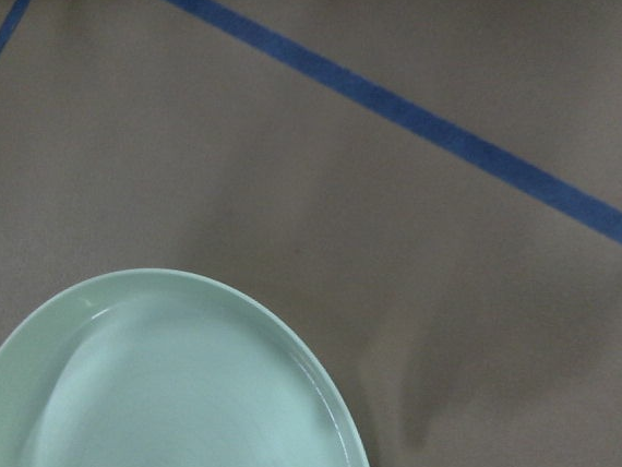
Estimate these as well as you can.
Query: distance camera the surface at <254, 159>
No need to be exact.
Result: It's 8 inches away.
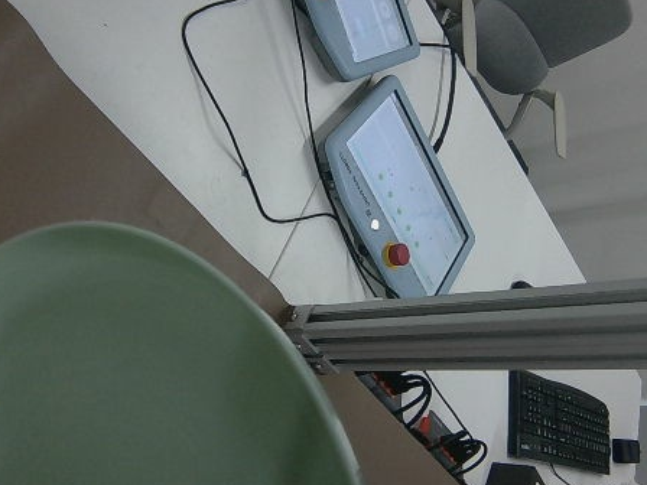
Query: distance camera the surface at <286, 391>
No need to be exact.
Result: It's 8 inches away.
